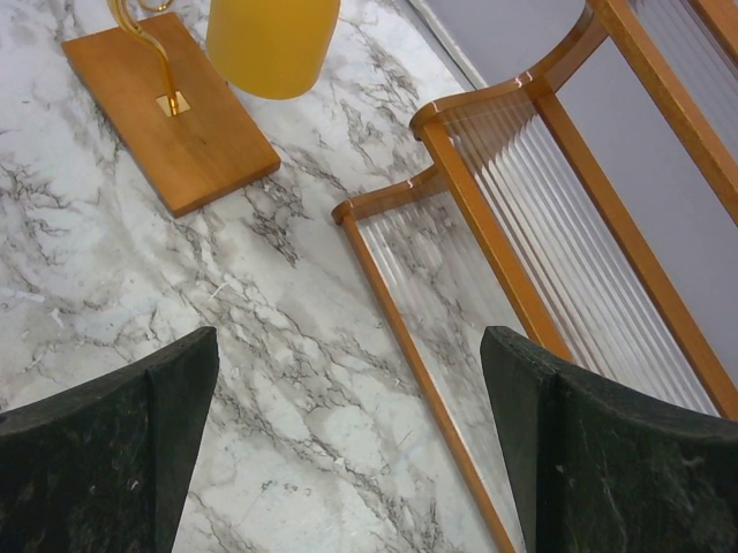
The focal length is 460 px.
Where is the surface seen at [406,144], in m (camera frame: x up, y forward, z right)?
(0.161, 0.543, 0.042)

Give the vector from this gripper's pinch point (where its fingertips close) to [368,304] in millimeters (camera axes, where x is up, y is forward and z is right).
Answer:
(-8, 313, 4)

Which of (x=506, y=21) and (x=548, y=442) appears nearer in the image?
(x=548, y=442)

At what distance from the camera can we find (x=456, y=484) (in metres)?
0.427

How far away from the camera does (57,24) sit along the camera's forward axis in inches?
18.54

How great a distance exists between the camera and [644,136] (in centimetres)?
48.8

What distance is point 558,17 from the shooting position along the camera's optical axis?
50.0 centimetres

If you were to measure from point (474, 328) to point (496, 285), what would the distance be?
61 millimetres

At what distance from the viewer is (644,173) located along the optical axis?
1.659 feet

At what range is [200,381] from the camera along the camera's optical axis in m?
0.130

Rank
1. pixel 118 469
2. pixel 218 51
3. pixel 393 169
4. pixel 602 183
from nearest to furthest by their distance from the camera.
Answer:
pixel 118 469 → pixel 218 51 → pixel 602 183 → pixel 393 169

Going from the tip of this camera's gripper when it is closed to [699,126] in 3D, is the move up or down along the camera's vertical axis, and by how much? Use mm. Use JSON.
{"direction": "up", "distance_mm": 95}

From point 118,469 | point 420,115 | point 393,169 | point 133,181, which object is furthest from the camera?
point 393,169

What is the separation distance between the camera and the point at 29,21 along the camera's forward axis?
0.464 metres

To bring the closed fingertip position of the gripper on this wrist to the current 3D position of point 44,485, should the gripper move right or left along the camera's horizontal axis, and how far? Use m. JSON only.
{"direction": "left", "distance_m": 0.042}

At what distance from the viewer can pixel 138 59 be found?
0.461 metres

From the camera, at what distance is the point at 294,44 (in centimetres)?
27.7

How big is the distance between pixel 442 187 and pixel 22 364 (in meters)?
0.428

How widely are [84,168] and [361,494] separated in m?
0.400

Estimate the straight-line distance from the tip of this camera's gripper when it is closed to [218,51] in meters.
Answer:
0.235

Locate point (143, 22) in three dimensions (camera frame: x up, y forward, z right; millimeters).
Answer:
(273, 477, -242)

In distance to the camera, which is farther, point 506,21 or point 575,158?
point 506,21

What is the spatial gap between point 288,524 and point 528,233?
0.396m

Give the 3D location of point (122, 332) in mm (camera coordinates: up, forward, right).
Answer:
(-47, 393, -217)

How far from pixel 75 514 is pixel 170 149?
0.427 metres

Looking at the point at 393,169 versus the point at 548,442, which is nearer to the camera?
the point at 548,442

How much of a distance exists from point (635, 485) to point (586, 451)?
1.5cm
